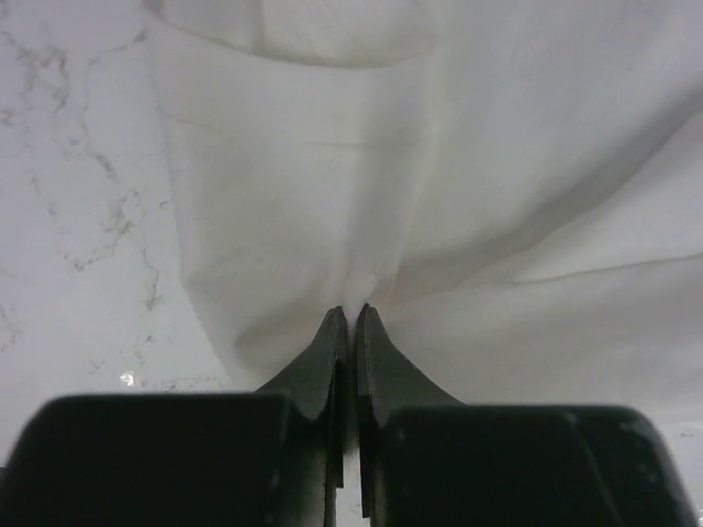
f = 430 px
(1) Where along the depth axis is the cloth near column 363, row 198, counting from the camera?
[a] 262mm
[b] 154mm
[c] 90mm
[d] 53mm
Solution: b
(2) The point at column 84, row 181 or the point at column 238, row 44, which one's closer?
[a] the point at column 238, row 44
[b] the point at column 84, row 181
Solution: a
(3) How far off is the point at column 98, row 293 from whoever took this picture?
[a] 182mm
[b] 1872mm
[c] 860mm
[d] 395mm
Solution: a
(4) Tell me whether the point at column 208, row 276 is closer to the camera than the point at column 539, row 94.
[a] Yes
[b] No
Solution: b
